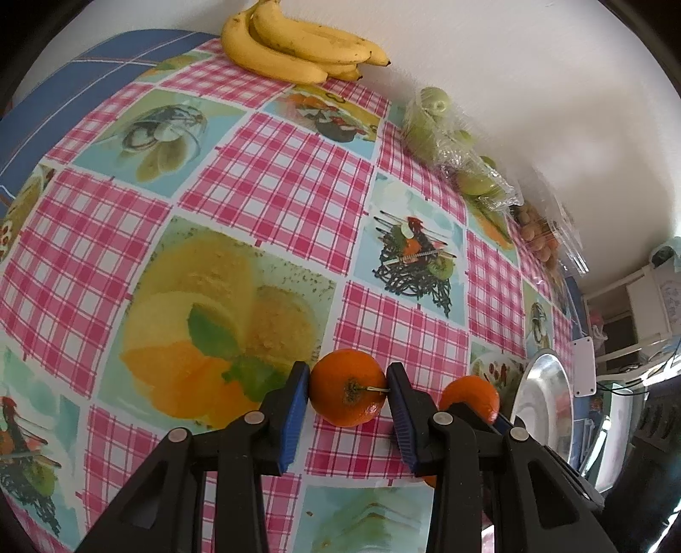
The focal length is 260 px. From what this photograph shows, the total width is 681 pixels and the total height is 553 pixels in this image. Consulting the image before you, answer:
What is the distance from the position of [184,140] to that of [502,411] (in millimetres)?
360

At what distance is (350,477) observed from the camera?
129 millimetres

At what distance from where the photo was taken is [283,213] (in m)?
0.16

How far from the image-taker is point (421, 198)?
0.24 metres

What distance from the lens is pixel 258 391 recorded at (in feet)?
0.41

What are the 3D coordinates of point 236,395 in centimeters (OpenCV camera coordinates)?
(-5.6, 4.9, 11.9)

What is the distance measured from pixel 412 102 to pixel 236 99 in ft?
0.65

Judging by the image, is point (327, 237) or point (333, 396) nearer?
point (333, 396)

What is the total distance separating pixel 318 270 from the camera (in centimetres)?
16.3

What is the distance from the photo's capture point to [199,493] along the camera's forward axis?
0.06m

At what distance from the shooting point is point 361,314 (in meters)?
0.17

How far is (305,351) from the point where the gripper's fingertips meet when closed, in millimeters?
26

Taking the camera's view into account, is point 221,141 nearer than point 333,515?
No

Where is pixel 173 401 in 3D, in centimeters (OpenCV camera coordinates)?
(-8.5, 5.1, 10.2)

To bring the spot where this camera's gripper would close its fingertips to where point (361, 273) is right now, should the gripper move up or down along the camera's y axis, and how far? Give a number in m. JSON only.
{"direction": "up", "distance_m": 0.052}

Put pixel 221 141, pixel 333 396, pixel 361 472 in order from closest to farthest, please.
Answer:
pixel 333 396 → pixel 361 472 → pixel 221 141

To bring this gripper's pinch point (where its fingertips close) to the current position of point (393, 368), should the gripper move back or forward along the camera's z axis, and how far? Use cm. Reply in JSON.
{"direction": "back", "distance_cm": 1.9}

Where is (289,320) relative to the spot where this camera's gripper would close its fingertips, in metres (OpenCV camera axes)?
(-0.031, -0.023, 0.014)

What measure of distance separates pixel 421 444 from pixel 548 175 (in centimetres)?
52.2

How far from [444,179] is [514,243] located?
155 mm

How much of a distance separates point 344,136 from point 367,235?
0.12 meters

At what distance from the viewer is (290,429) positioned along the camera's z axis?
7.7 cm

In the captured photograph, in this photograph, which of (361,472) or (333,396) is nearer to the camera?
(333,396)

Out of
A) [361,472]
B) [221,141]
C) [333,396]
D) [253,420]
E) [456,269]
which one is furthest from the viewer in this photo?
[456,269]

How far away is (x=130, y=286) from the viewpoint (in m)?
0.11

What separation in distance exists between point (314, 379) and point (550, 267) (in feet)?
1.62

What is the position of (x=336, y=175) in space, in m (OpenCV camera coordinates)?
(-0.007, -0.101, 0.195)
